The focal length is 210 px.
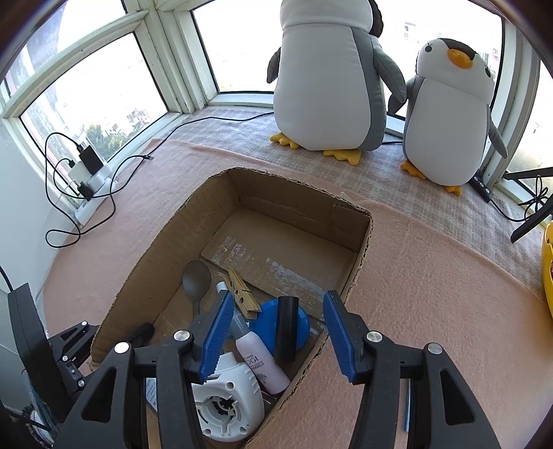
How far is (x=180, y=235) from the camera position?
0.20m

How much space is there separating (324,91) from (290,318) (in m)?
0.26

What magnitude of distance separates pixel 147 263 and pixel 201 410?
0.459 ft

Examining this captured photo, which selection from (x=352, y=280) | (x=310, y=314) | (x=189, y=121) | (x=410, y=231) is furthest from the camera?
(x=189, y=121)

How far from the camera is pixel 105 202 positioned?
35.4cm

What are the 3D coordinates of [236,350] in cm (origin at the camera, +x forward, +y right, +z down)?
(17.2, -3.7, 9.9)

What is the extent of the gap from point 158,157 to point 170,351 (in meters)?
0.46

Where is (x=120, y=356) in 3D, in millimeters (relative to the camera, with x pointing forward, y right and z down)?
(56, -60, 44)

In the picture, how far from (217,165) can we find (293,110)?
0.492ft

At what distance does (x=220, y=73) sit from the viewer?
42.7 cm

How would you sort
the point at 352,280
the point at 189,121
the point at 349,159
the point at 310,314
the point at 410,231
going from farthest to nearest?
the point at 189,121
the point at 349,159
the point at 410,231
the point at 310,314
the point at 352,280

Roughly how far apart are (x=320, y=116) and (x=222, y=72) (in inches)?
15.13

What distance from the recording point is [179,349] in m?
0.07

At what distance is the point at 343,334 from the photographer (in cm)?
7.7

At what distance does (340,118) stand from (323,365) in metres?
0.28

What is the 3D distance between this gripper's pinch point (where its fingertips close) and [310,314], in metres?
0.07

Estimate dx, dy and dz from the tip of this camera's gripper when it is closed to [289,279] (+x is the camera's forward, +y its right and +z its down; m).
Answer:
(0.073, 0.011, 0.001)

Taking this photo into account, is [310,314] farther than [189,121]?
No

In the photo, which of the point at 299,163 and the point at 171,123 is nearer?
the point at 299,163

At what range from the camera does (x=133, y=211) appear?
312mm

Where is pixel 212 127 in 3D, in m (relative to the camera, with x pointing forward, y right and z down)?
(0.415, -0.146, -0.253)

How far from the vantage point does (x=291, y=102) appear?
25.6 centimetres

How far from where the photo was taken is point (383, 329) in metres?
0.17

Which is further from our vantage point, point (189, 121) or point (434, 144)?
point (189, 121)

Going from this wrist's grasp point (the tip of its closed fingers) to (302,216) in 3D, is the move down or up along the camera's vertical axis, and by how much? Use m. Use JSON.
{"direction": "up", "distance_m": 0.061}

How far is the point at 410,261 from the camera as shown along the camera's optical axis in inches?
7.61

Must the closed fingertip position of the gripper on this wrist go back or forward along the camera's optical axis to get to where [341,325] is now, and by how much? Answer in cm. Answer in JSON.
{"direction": "back", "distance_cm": 4.7}
